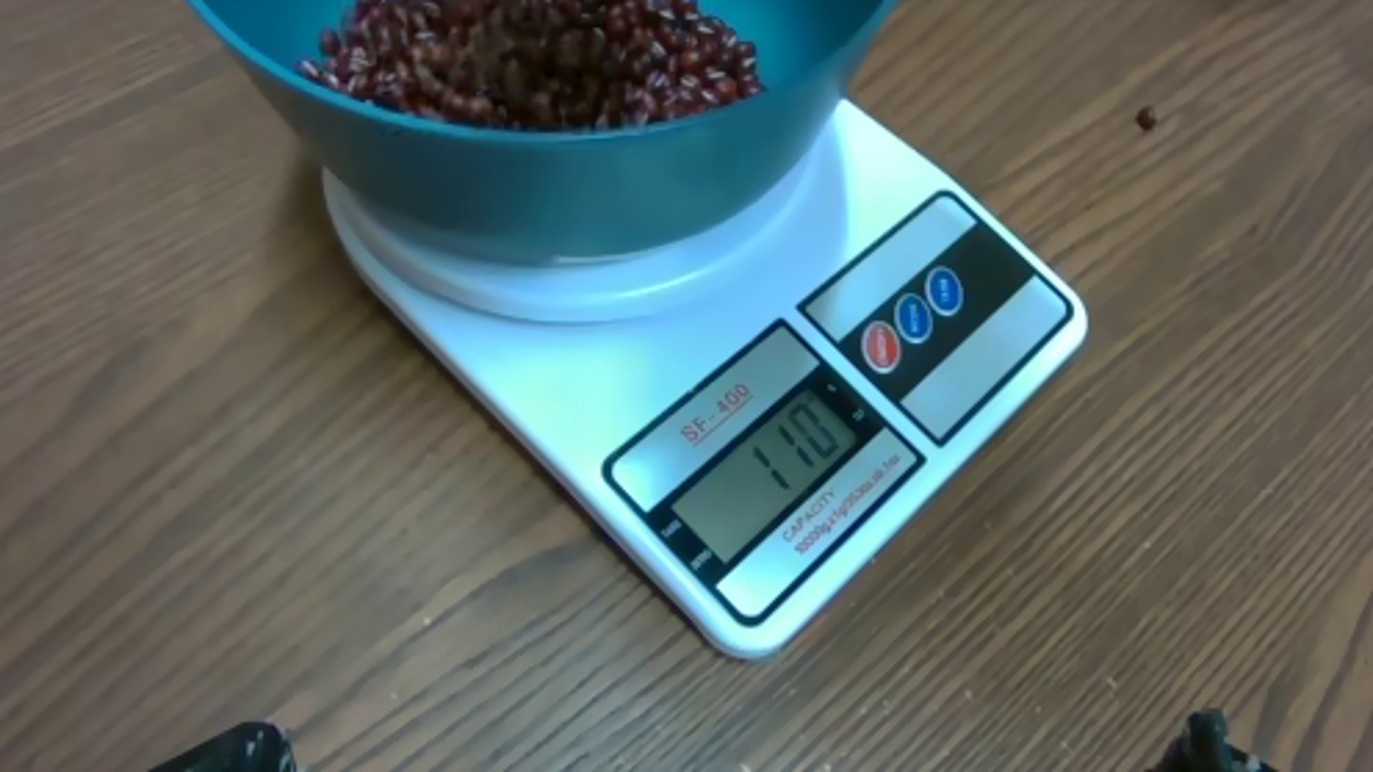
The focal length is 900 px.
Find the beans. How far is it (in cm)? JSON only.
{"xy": [530, 37], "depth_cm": 24.3}
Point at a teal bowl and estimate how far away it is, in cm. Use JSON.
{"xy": [568, 164], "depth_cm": 17.1}
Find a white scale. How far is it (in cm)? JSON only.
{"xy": [765, 399], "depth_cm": 23.8}
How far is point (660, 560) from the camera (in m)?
0.219
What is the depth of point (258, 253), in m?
0.271
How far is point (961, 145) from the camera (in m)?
0.315
